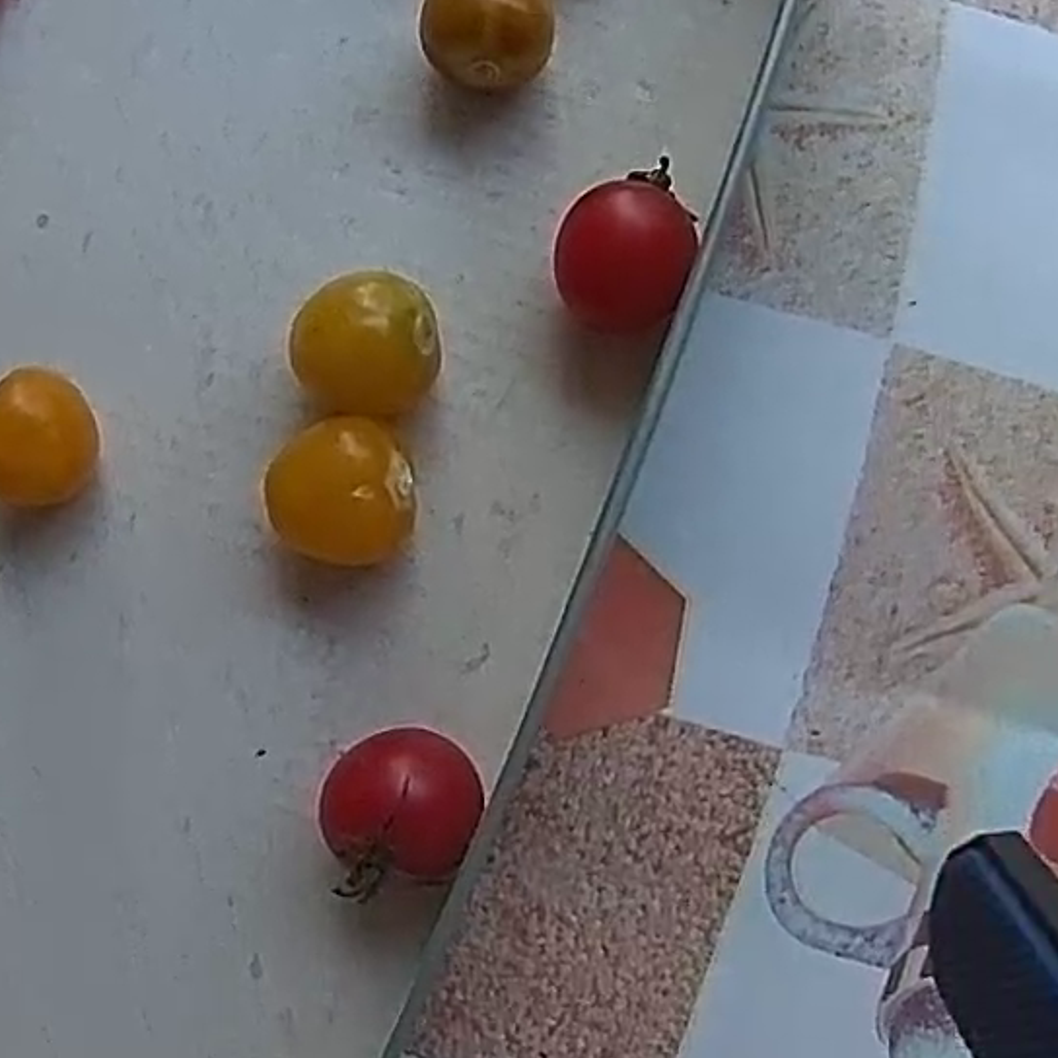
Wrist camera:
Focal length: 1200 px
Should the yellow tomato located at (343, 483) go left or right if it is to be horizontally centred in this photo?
Right

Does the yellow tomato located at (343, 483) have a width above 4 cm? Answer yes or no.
No

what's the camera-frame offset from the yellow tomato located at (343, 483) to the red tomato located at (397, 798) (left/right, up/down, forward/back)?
Right 0.8 cm, then down 4.3 cm, then back 0.7 cm

